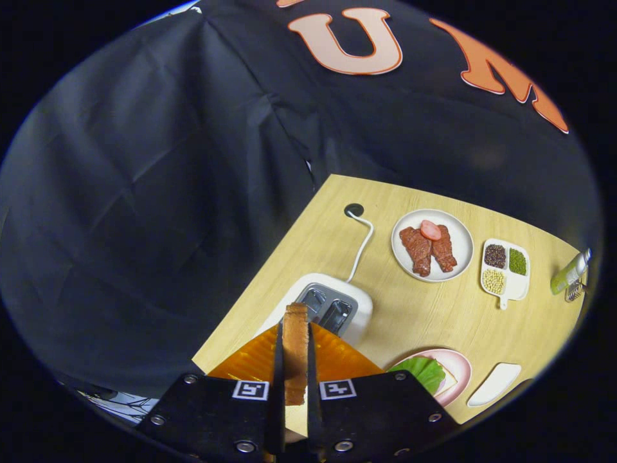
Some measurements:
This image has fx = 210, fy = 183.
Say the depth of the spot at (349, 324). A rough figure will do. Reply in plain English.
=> Relative to the camera, the spot at (349, 324) sits at a depth of 240 mm.
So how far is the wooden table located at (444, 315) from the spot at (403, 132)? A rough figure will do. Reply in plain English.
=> The estimated distance from the spot at (403, 132) to the wooden table located at (444, 315) is 627 mm.
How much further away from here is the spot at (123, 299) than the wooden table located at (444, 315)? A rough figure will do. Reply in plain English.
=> Behind the wooden table located at (444, 315), at a greater camera distance, sits the spot at (123, 299), by 155 mm.
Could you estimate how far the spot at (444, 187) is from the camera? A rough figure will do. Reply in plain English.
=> From where the picture was taken, the spot at (444, 187) is about 630 mm away.
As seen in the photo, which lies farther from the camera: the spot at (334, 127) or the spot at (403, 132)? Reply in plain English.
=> Of the two, the spot at (334, 127) and the spot at (403, 132), the farther is the spot at (334, 127).
